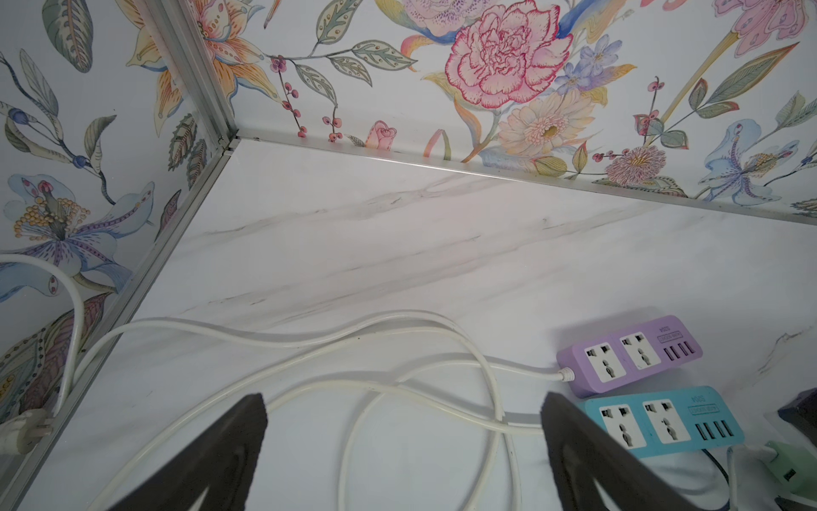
If the end effector travels 99 mm straight along where it's pointed, does it stop short of the lilac power strip @ [648, 348]?
yes
Give the horizontal offset in the image from the fingertips to the lilac power strip @ [648, 348]. Tell me briefly.
About 270 mm right, I think.
